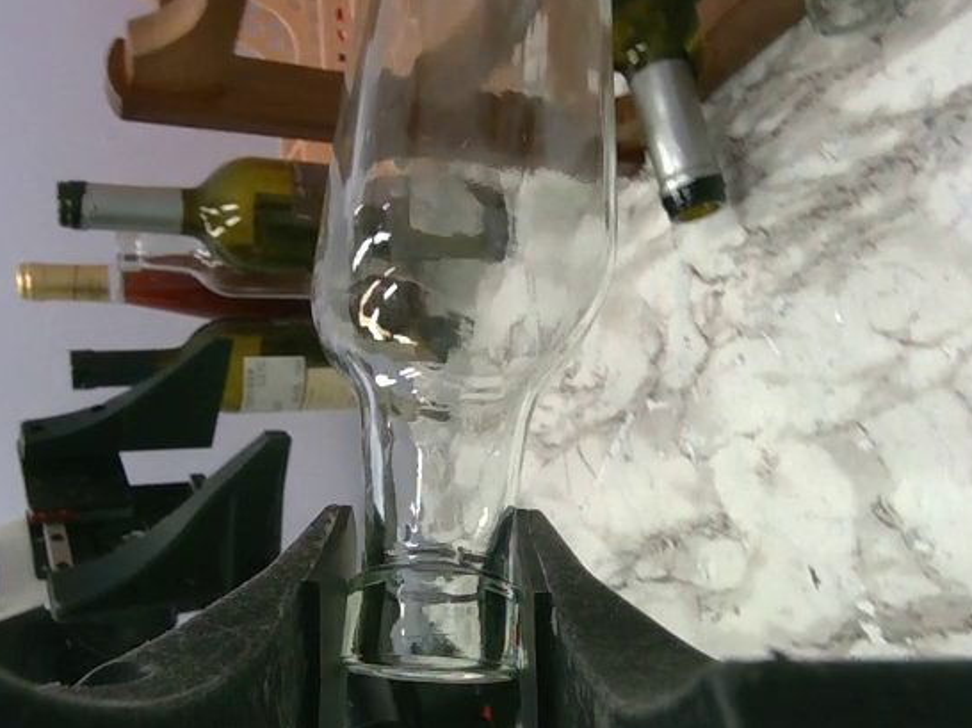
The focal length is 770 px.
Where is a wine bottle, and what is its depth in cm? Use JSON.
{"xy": [666, 61], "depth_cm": 34.9}
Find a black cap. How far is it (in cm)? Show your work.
Pixel: (693, 200)
Edges: (666, 213), (724, 186)
Span in pixels = √((724 - 666)² + (213 - 186)²) = 64 px
True span ≈ 2.7 cm
Depth = focal length · true span / span in pixels = 770 · 2.7 / 64 = 32.5 cm
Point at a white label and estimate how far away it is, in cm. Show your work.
Pixel: (273, 372)
Edges: (243, 384), (305, 384)
Span in pixels = 305 - 243 = 62 px
True span ≈ 4.6 cm
Depth = focal length · true span / span in pixels = 770 · 4.6 / 62 = 57.1 cm
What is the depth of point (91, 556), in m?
0.393
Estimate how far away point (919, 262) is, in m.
0.290
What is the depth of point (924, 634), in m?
0.296
